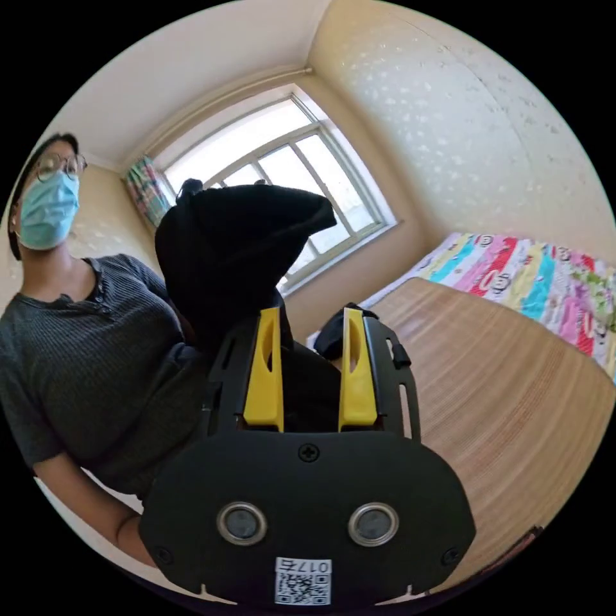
[INFO] the surface at (246,475) depth (from camera): 0.038 m.
[INFO] depth reading for the surface at (265,468): 0.040 m.
[INFO] distance camera to the surface at (267,465): 0.041 m.
[INFO] depth to the surface at (237,443): 0.046 m.
[INFO] the surface at (218,464) depth (from camera): 0.039 m.
[INFO] the surface at (328,461) depth (from camera): 0.042 m.
[INFO] lens-to-surface at (312,444) distance: 0.047 m.
